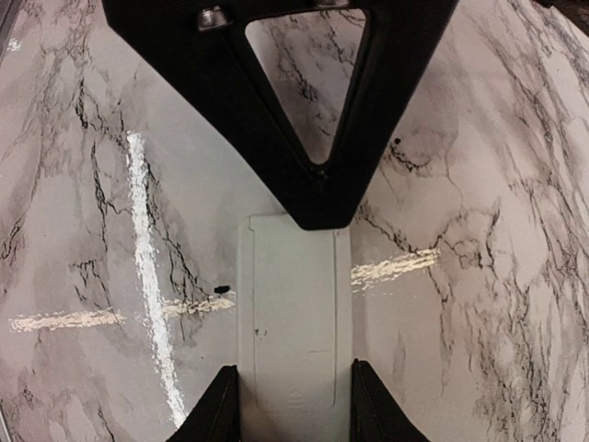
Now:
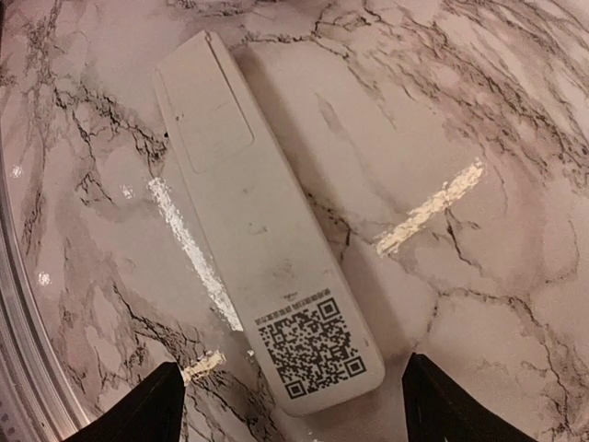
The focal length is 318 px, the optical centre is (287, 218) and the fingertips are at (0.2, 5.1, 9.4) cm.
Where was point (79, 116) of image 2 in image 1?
[101, 160]
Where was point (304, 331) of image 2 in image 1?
out of view
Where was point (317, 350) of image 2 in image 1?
out of view
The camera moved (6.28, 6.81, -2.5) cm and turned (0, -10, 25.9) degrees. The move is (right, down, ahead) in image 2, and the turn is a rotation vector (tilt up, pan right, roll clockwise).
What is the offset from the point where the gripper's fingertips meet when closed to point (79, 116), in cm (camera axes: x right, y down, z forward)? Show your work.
Match in image 1: (101, 160)
Lens distortion: too large to triangulate
Depth by eye ≈ 15.4 cm
Right of the camera ≈ -12.3 cm
Down from the camera ≈ -6.1 cm
From the fingertips = (right, down, depth) − fingertips = (-12.3, -6.1, 15.4) − (0.2, 5.1, 9.4) = (-12.5, -11.2, 6.0) cm
Between the fingers? no
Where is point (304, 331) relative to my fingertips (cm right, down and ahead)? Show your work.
Match in image 1: out of view, so can't triangulate
Depth by eye ≈ 9.0 cm
Right of the camera = (x − centre x) × depth ÷ focal length = (304 − 287) × 9.0 ÷ 318 = 0.5 cm
Down from the camera = (y − centre y) × depth ÷ focal length = (331 − 218) × 9.0 ÷ 318 = 3.2 cm
From the fingertips = (right, down, depth) − fingertips = (0.5, 3.2, 9.0) − (0.2, 5.1, 9.4) = (0.3, -1.9, -0.4) cm
Between the fingers? maybe
